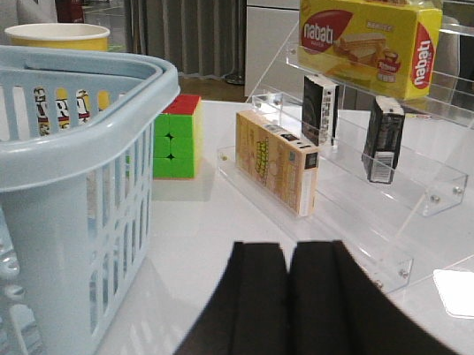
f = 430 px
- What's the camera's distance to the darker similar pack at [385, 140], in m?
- About 0.409 metres.
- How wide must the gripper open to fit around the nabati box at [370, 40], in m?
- About 0.093 metres.
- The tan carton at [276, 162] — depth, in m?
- About 0.509 metres.
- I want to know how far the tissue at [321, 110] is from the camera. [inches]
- About 19.3 inches.
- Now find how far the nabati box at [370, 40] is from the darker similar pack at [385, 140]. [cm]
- About 12.9 centimetres.
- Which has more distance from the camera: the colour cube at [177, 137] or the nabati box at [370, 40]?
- The colour cube.
